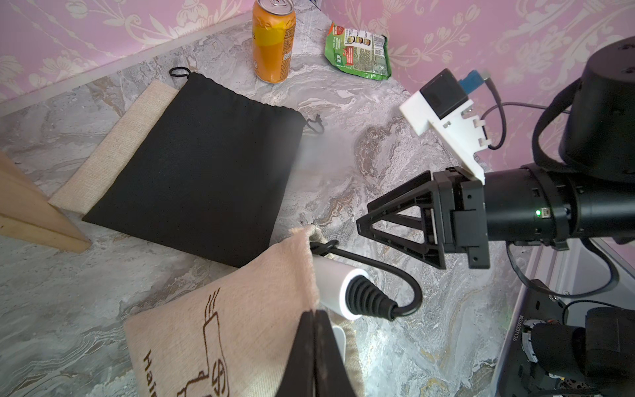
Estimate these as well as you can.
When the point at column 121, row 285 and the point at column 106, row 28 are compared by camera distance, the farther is the point at column 106, row 28.
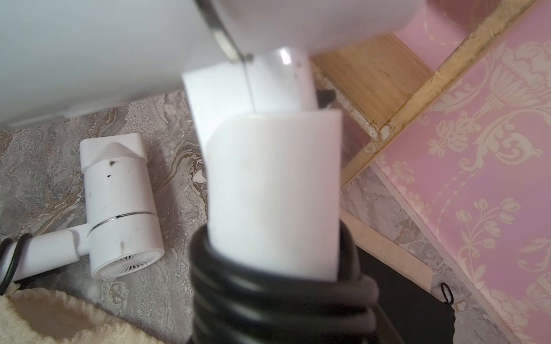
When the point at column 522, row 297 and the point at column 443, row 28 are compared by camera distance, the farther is the point at column 522, row 297.
